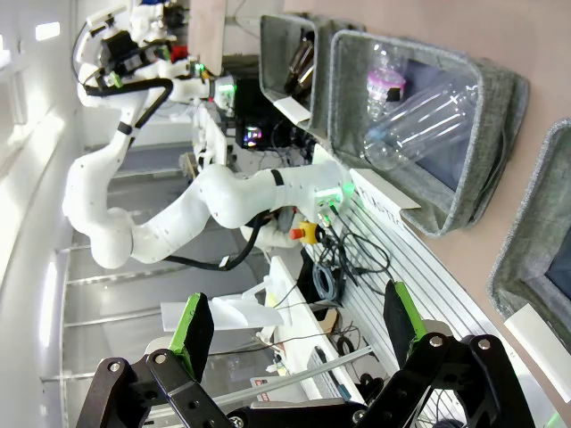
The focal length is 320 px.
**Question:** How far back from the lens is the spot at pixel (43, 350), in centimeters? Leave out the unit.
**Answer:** 217.4

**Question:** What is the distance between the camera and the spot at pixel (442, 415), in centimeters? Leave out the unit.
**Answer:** 65.2

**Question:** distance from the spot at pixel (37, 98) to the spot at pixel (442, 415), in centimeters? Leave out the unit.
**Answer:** 419.2

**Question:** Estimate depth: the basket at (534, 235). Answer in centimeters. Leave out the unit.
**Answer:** 29.4

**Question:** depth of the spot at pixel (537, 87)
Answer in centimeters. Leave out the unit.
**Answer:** 27.5

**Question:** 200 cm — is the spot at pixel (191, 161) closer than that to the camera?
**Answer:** no

